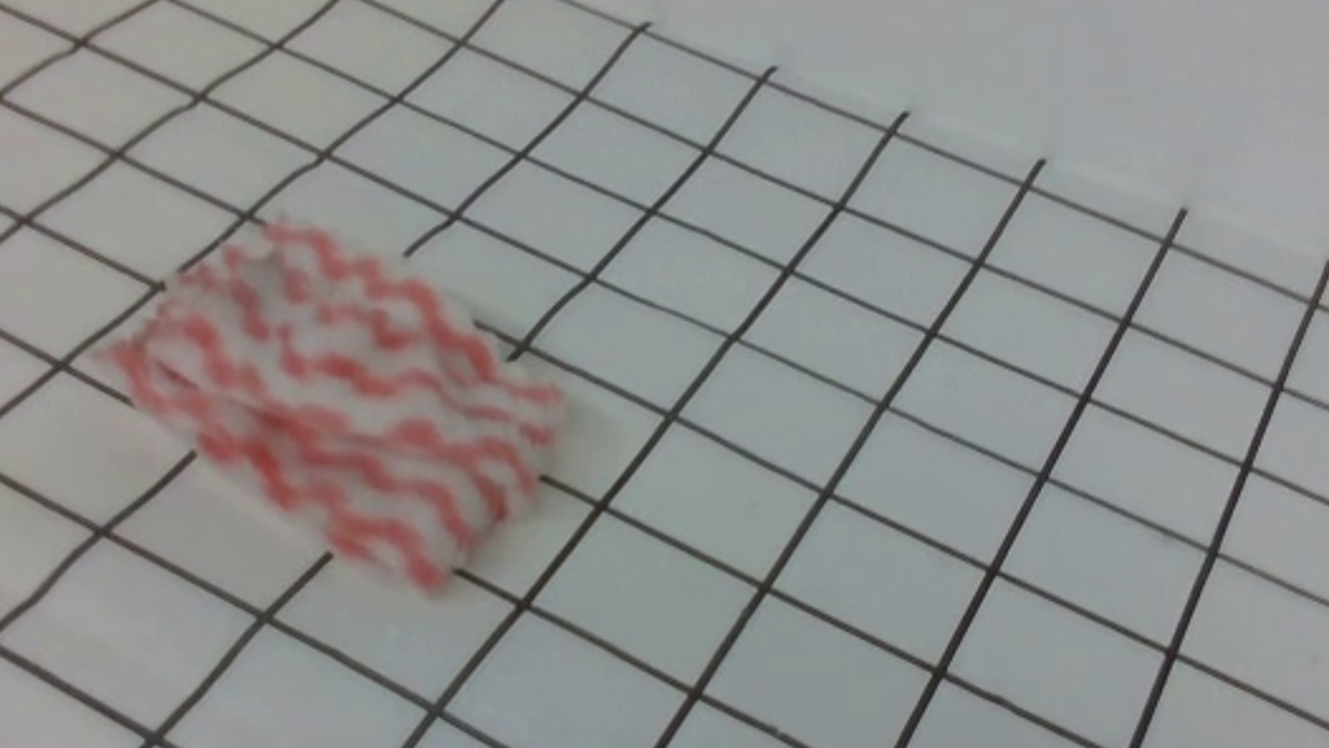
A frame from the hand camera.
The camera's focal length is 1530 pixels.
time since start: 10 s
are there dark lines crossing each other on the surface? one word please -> yes
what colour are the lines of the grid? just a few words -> black or dark grey
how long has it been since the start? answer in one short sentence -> it's been 10 seconds since the start.
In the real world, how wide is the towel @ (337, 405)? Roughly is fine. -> Something like 4 in.
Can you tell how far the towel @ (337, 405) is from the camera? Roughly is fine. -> Somewhere near 15 in.
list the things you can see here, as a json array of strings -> ["folded striped cloth", "white surface with a grid of dark lines"]
